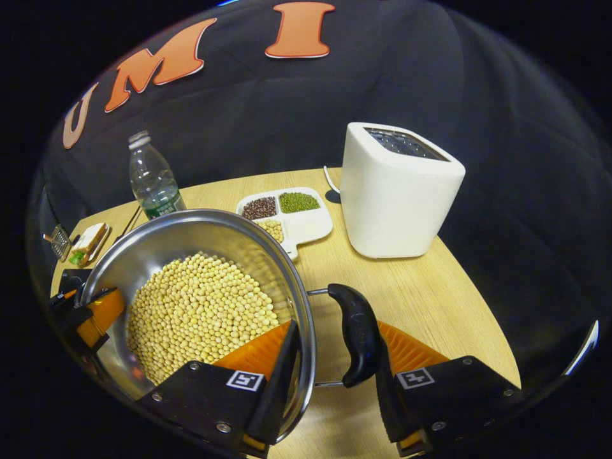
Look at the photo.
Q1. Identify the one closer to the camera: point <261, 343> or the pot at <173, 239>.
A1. point <261, 343>

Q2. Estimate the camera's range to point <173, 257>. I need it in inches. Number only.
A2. 8.9

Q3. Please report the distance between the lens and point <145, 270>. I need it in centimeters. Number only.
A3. 20.6

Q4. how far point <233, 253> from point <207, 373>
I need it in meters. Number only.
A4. 0.163

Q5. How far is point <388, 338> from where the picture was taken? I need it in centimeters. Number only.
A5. 10.2

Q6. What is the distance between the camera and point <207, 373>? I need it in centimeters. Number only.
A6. 6.3

